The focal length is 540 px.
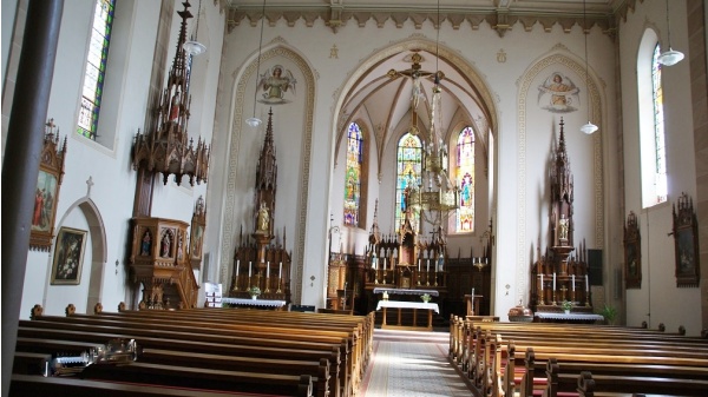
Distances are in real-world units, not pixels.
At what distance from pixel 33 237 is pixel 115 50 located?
5.12 metres

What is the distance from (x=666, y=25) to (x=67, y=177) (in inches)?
591

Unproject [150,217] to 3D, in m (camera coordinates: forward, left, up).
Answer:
(12.70, 4.79, -0.44)

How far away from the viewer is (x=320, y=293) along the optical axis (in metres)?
17.4

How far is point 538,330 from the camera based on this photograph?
9.80 metres

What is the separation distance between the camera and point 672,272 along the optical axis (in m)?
13.5

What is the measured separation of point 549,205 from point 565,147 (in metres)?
2.02

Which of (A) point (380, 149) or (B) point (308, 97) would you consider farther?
(A) point (380, 149)

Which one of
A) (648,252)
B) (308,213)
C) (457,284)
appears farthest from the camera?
(457,284)

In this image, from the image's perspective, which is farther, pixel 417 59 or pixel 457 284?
pixel 457 284

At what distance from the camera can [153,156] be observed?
1254 centimetres

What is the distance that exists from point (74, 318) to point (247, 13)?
1460 centimetres

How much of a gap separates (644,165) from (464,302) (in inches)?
368

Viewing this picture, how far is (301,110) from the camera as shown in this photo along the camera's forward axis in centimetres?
1870

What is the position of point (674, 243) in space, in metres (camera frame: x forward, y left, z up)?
(13.29, -7.88, -1.10)

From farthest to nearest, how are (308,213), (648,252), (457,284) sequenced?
(457,284) → (308,213) → (648,252)

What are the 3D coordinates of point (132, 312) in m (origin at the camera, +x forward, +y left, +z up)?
(8.76, 3.59, -1.86)

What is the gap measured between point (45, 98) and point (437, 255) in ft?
69.8

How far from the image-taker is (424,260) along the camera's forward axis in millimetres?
23172

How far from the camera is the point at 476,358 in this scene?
9.28m

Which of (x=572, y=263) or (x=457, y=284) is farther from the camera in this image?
(x=457, y=284)

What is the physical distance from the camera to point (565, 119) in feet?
59.2

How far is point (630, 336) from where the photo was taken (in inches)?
357
